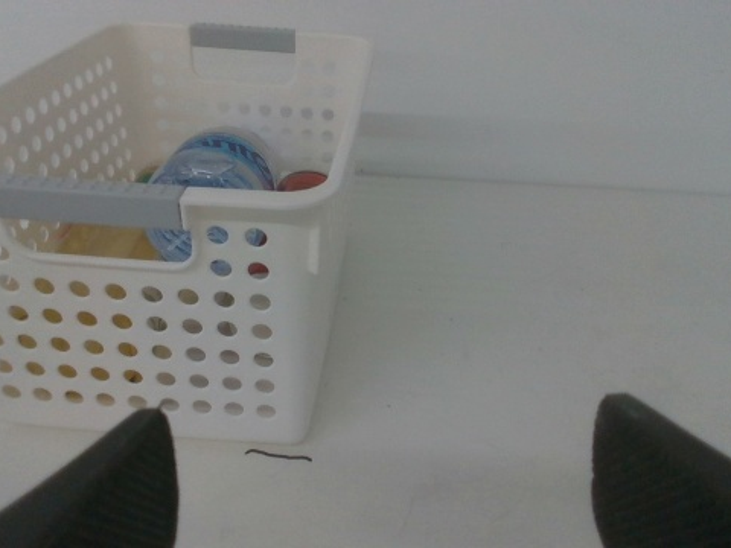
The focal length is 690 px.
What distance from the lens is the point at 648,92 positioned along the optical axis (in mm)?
580

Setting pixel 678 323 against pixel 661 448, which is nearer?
pixel 661 448

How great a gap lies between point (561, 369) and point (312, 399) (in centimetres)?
15.2

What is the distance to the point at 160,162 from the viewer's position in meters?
0.515

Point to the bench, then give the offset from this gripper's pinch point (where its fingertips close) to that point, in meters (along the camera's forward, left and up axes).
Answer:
(561,306), offset (0.339, -0.126, 0.007)

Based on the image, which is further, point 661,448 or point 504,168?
point 504,168

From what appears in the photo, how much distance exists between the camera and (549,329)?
435 millimetres

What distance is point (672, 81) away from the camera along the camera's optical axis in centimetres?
57.4

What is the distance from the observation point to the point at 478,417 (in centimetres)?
36.4

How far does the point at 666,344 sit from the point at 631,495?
0.355 m

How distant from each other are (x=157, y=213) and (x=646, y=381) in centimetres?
29.1

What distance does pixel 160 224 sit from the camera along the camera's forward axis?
24.7cm

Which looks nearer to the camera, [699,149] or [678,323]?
[678,323]

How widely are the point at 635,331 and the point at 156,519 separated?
15.27 inches

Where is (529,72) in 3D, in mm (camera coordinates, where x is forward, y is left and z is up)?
(578, -137, 169)

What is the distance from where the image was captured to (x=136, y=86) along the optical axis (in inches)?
19.11

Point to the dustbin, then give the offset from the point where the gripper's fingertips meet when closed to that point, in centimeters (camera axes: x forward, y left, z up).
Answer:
(136, 343), offset (17.6, 10.2, 0.0)

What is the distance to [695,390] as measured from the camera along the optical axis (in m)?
0.390

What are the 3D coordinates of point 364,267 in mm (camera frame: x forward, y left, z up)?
(494, 1, 5)
